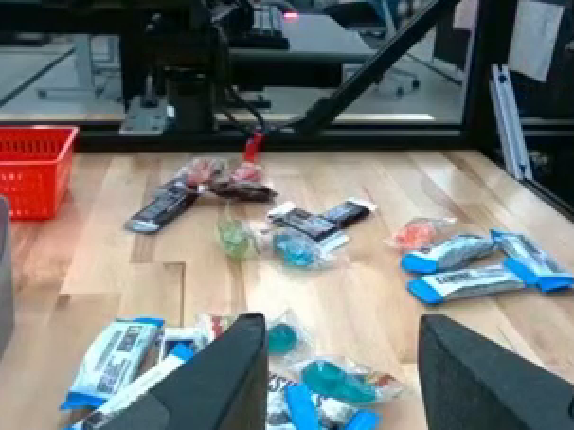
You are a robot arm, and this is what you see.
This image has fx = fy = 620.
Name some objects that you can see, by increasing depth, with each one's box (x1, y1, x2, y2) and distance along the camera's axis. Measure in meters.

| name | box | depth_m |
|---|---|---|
| blue and white snack bar | [61, 318, 165, 409] | 0.337 |
| blue and white snack bar | [407, 265, 527, 305] | 0.439 |
| blue and white snack bar | [400, 233, 496, 275] | 0.488 |

